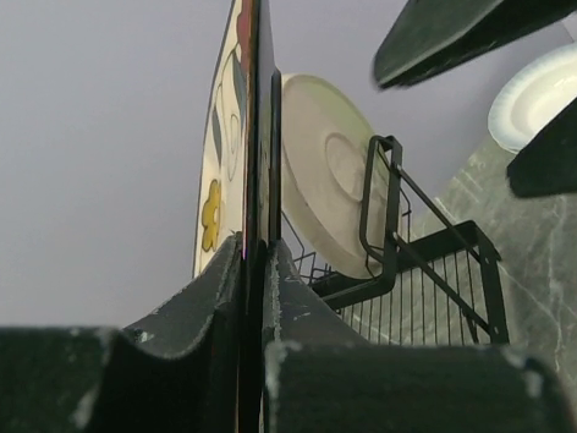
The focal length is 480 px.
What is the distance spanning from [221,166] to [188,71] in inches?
19.66

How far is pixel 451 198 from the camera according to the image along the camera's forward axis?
2.555ft

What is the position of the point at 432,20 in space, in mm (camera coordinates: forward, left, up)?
(118, -36, 49)

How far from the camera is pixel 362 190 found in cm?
46.1

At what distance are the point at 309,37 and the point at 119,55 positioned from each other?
0.260 metres

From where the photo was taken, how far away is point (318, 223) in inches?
15.13

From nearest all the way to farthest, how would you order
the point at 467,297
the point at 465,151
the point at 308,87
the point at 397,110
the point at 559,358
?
the point at 308,87, the point at 559,358, the point at 467,297, the point at 397,110, the point at 465,151

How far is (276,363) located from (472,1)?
0.106 meters

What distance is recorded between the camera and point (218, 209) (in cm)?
17.2

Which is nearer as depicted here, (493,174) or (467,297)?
(467,297)

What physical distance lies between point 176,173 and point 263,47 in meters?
0.531

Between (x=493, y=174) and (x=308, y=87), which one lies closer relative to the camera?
(x=308, y=87)

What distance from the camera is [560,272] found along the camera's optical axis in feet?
1.880

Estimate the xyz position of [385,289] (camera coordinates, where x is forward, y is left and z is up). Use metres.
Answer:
(0.413, -0.083, -0.062)

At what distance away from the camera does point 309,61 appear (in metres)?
0.675

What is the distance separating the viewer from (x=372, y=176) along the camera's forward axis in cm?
48.3

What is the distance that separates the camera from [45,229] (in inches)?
24.76

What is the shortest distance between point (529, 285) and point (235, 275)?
576 millimetres

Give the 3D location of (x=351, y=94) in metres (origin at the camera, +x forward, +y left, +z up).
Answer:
(0.709, -0.094, 0.182)

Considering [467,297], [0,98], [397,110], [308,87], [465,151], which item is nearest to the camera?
[308,87]

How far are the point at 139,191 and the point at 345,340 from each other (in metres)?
0.616

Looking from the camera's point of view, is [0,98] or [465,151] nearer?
[0,98]

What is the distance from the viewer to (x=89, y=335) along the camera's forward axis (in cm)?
3.5
